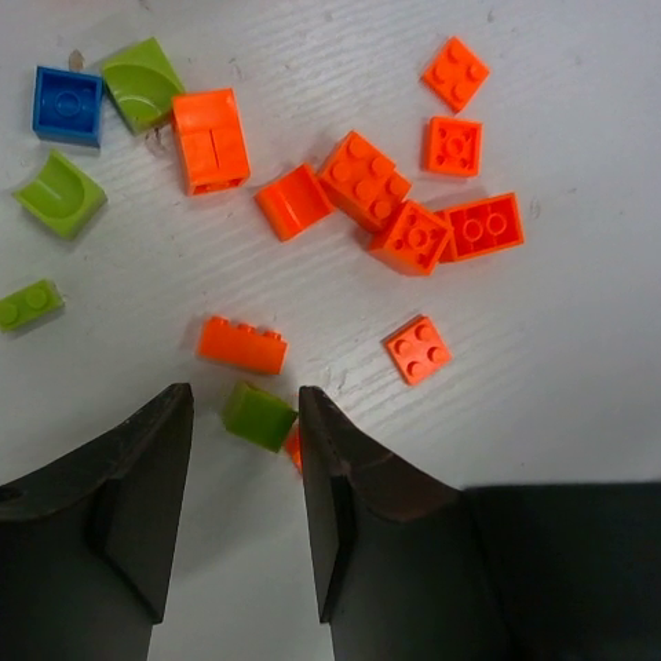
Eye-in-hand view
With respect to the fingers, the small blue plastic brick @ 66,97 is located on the left.
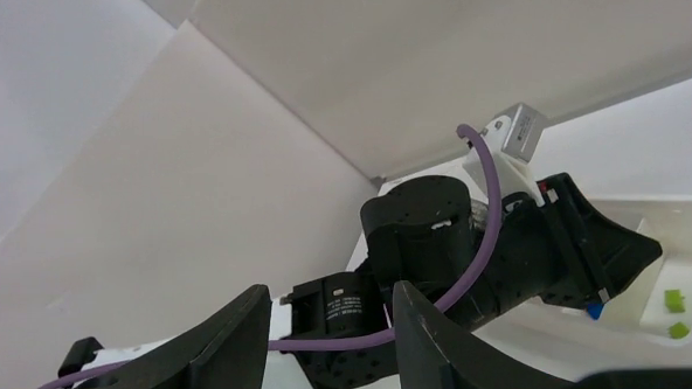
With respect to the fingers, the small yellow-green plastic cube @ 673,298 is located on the right.
